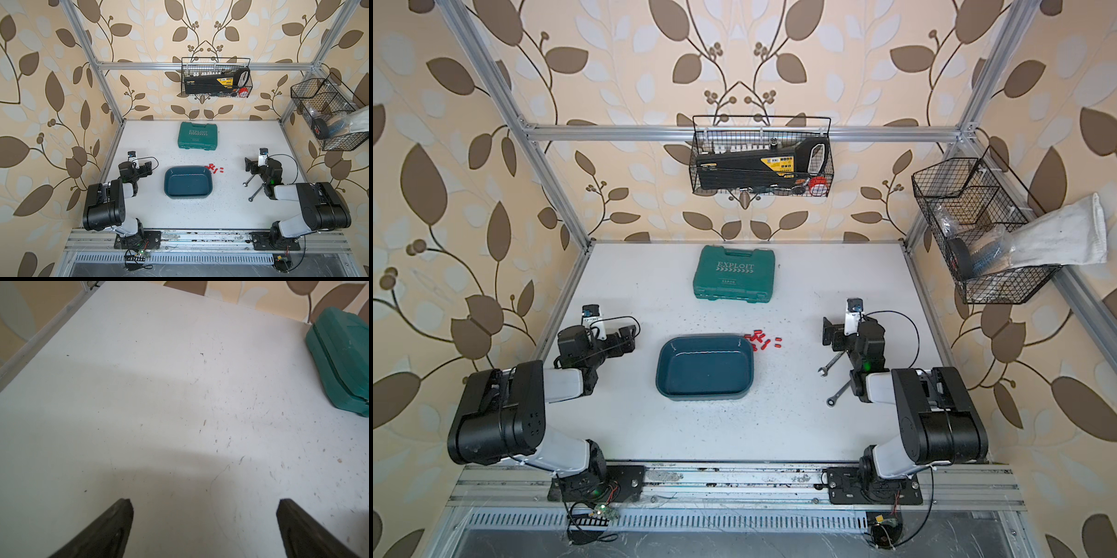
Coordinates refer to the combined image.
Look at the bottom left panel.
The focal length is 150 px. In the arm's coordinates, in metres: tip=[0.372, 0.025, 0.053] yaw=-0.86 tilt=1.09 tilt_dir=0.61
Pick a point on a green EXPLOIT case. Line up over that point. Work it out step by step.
Green EXPLOIT case: pixel (368, 376)
Spot straight below the gripper: (195, 513)
Gap right in the picture ≈ 0.201 m
Gap up in the picture ≈ 0.133 m
Picture right, in the arm's axes = (cos(yaw), sin(yaw)) = (cos(-0.86), sin(-0.86)) = (0.652, -0.758)
Picture up, in the arm's axes = (-sin(yaw), cos(yaw)) = (0.758, 0.652)
Move = gap right × picture right + gap up × picture up = 0.201 × (0.652, -0.758) + 0.133 × (0.758, 0.652) = (0.232, -0.066) m
Goal = tip + move = (0.372, 0.025) + (0.232, -0.066) = (0.604, -0.041) m
Length of the move = √(0.232² + (-0.066)²) = 0.241 m
Lined up before moving (within 0.02 m)? 0.241 ≥ 0.02, so no
